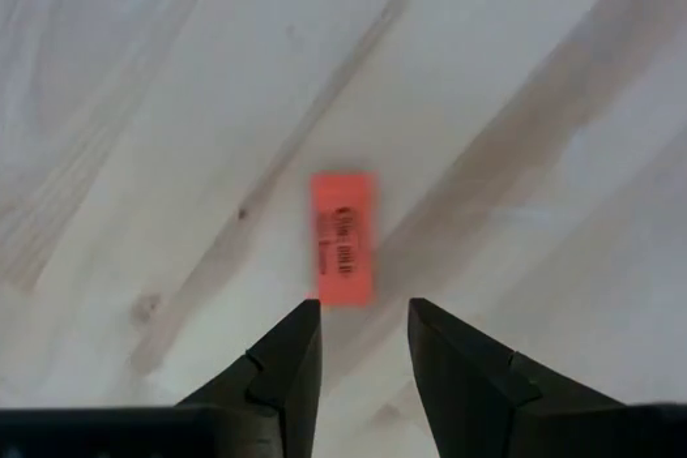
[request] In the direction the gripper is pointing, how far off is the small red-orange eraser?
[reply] Approx. 3.8 cm
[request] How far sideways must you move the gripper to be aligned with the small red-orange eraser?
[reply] 0.3 cm to the left
